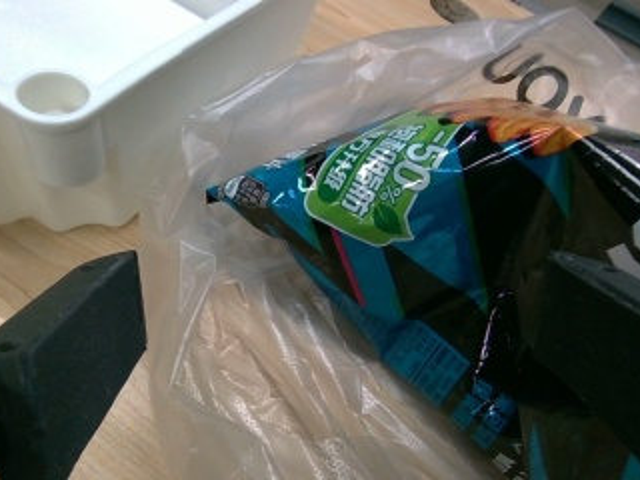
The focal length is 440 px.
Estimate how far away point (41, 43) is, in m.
0.22
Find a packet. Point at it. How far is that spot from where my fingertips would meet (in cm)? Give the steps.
Where the fingertips would meet: at (335, 265), depth ≈ 11.2 cm
Packet: at (421, 211), depth ≈ 13.2 cm
Ahead = object depth − fingertip depth = 13.2 − 11.2 = 2.0 cm
Right of the fingertips ≈ 2.7 cm
Down from the fingertips ≈ -1.5 cm
Total distance = √(ahead² + right² + down²) = √(2.0² + 2.7² + (-1.5)²) = 3.7 cm
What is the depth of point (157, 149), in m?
0.16
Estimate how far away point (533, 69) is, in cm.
24.3
